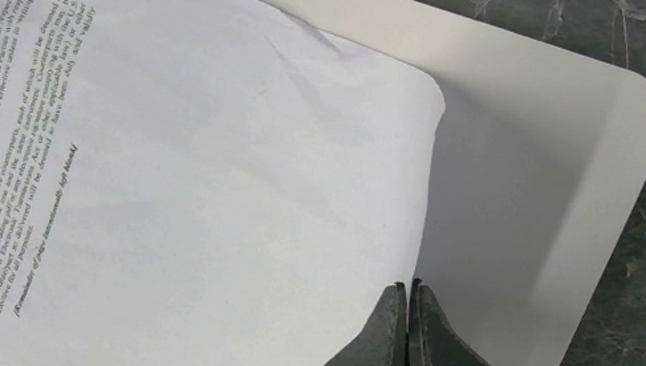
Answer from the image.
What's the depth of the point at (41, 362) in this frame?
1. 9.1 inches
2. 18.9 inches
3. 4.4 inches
1
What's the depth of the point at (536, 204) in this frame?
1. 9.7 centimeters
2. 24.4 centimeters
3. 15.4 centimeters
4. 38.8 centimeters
3
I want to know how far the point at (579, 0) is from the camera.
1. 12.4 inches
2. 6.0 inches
2
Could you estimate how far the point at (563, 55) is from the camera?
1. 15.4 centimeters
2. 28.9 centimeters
1
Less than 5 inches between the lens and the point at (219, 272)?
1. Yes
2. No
2
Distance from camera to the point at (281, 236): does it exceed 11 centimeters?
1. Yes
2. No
1
